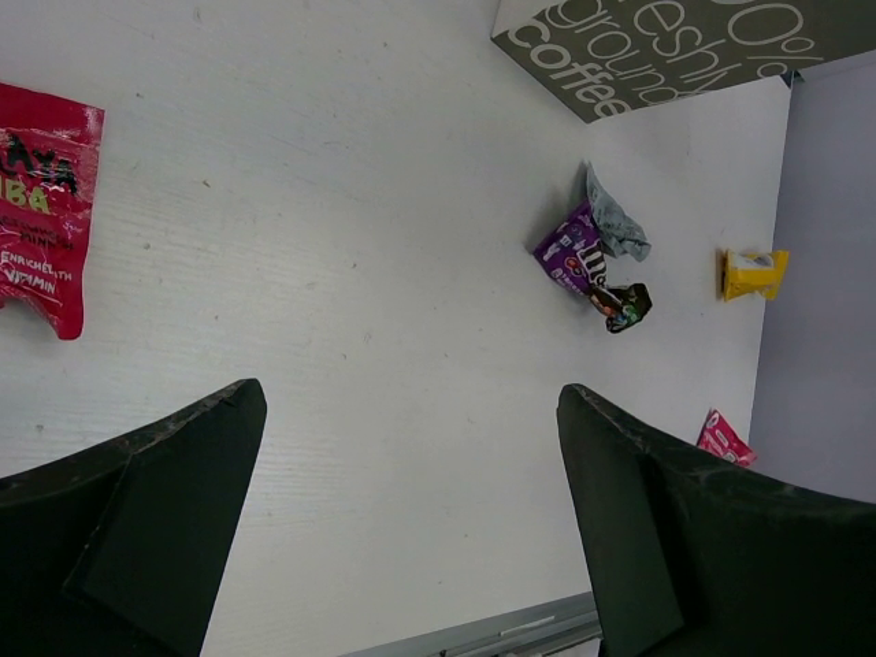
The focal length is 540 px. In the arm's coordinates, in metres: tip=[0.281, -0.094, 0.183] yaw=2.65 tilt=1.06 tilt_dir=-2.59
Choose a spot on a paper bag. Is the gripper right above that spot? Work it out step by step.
Paper bag: pixel (657, 47)
Where the gripper would land: (203, 360)
Gap right in the picture ≈ 0.266 m
Gap up in the picture ≈ 0.206 m
Picture right, in the arm's axes = (cos(yaw), sin(yaw)) = (cos(2.65), sin(2.65)) = (-0.882, 0.472)
Picture up, in the arm's axes = (-sin(yaw), cos(yaw)) = (-0.472, -0.882)
Move = gap right * picture right + gap up * picture up = 0.266 * (-0.882, 0.472) + 0.206 * (-0.472, -0.882) = (-0.332, -0.056) m
New position = tip + move = (0.281, -0.094) + (-0.332, -0.056) = (-0.051, -0.150) m
Length of the move = sqrt((-0.332)^2 + (-0.056)^2) = 0.337 m
Lined up (within 0.02 m)? 0.337 >= 0.02, so no
